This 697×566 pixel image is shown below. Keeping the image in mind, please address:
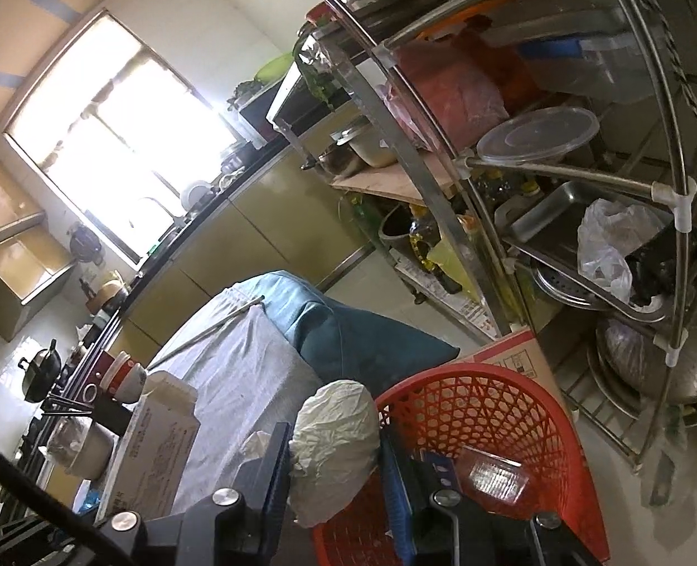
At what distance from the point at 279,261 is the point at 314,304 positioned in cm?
134.0

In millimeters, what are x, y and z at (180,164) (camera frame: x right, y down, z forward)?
(-1093, -840, 2008)

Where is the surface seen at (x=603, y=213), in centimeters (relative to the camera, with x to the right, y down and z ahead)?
(37.6, -12.2, 40.1)

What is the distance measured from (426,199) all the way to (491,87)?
0.256 metres

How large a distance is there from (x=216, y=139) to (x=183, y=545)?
2.397 meters

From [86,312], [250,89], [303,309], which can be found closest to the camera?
[303,309]

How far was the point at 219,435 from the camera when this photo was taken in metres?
0.376

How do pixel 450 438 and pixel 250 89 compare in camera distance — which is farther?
pixel 250 89

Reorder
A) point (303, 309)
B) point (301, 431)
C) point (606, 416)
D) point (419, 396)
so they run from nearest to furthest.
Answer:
point (301, 431), point (419, 396), point (303, 309), point (606, 416)

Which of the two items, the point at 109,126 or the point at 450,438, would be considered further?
the point at 109,126

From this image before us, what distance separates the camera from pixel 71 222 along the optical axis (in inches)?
70.44

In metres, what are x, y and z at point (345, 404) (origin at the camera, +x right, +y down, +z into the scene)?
(-0.001, 0.041, 0.110)

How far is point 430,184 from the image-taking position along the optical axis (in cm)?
49.5

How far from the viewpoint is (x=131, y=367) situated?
69.4 cm

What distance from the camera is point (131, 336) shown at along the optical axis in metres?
1.540

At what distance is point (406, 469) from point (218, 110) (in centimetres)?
235.0

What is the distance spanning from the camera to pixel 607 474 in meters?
0.471

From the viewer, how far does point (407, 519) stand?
2.48 inches

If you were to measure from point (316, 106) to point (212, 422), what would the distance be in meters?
1.717

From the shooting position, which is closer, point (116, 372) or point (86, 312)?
point (116, 372)

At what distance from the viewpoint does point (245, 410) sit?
1.243 ft

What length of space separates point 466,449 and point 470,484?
42 mm

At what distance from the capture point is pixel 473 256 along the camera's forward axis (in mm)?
554
